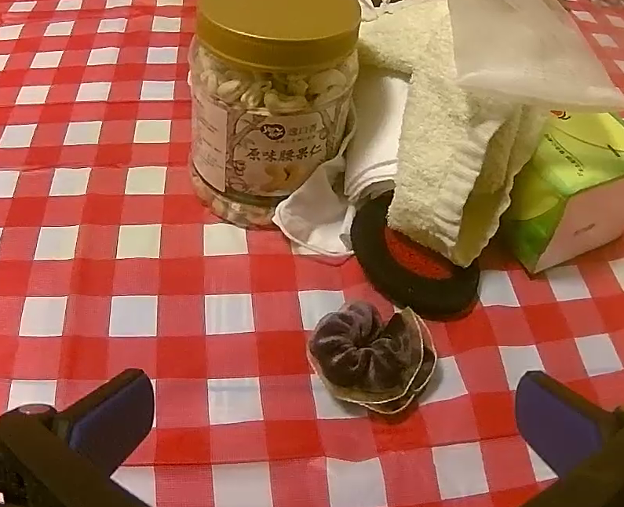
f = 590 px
Prompt: Which is further into the scene, the spot at [257, 393] or the white cloth at pixel [332, 209]? Use a full sentence.
Response: Comparing the spot at [257, 393] with the white cloth at pixel [332, 209], the object at greater depth is the white cloth at pixel [332, 209].

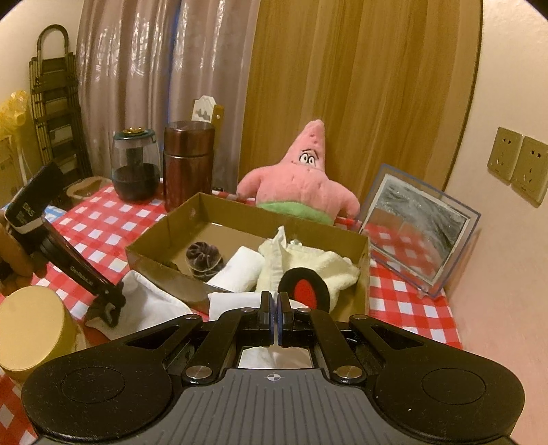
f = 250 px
Prompt: Which is further into the scene, the spot at [226, 339] or the spot at [119, 289]? Use a full sentence.
Response: Comparing the spot at [226, 339] with the spot at [119, 289], the object at greater depth is the spot at [119, 289].

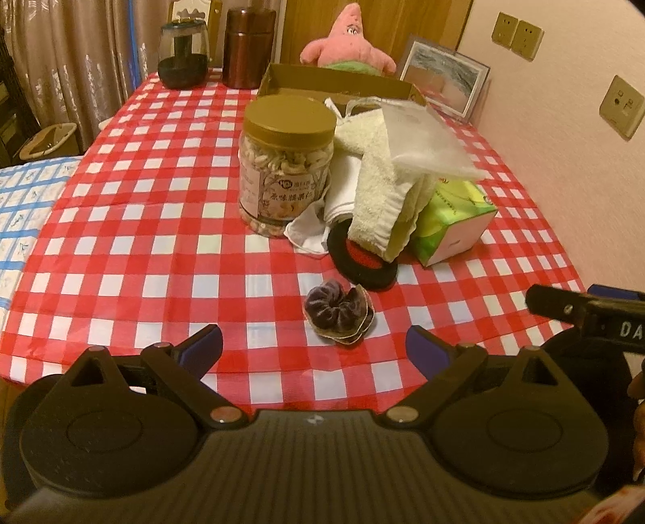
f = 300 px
Prompt: Which is further into the scene, the open cardboard box at pixel [338, 84] or the cream towel at pixel [378, 202]? Use a full sentence.
Response: Comparing the open cardboard box at pixel [338, 84] with the cream towel at pixel [378, 202], the object at greater depth is the open cardboard box.

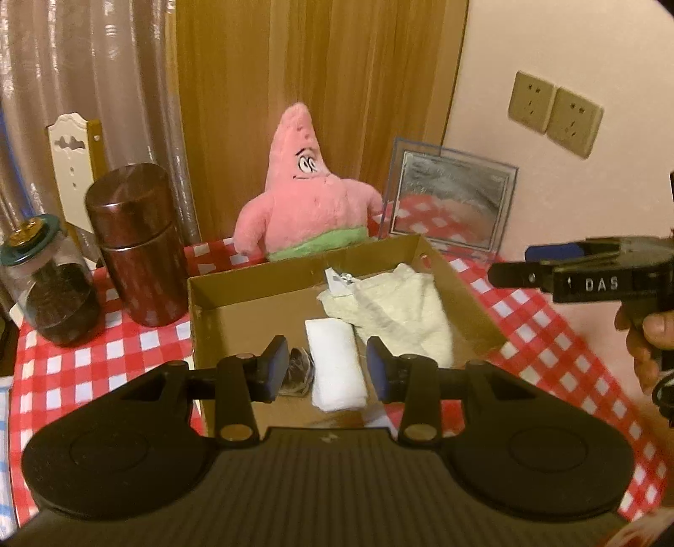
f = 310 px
Prompt: Which is further into the scene, the brown canister at pixel [139, 248] or the cream towel at pixel [396, 312]? Use a full sentence.
Response: Comparing the brown canister at pixel [139, 248] with the cream towel at pixel [396, 312], the object at greater depth is the cream towel.

